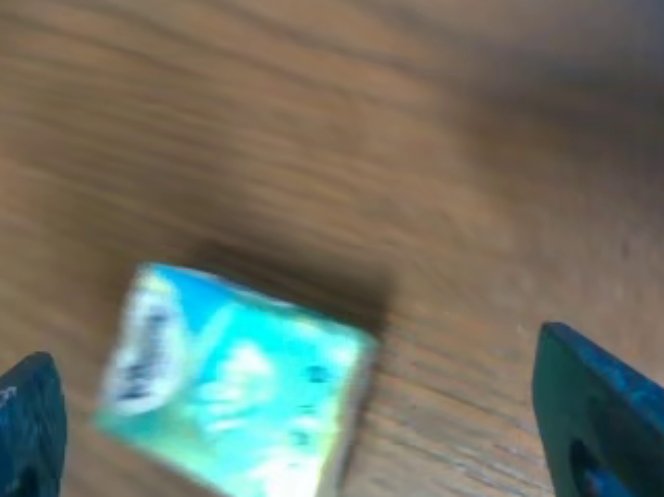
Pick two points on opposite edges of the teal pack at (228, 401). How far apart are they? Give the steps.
Physical size ~ 5.4 cm
Edge pixels: (200, 480), (267, 297)
Apparent size = sqrt((267 - 200)**2 + (480 - 297)**2) = 195 px
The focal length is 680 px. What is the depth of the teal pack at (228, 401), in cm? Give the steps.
Distance = focal length * physical size / apparent size = 680 * 5.4 / 195 = 18.8 cm
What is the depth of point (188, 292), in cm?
20.6
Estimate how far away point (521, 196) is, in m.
0.197
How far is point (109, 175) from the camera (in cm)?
26.2
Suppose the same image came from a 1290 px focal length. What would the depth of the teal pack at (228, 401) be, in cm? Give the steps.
Distance = focal length * physical size / apparent size = 1290 * 5.4 / 195 = 35.7 cm
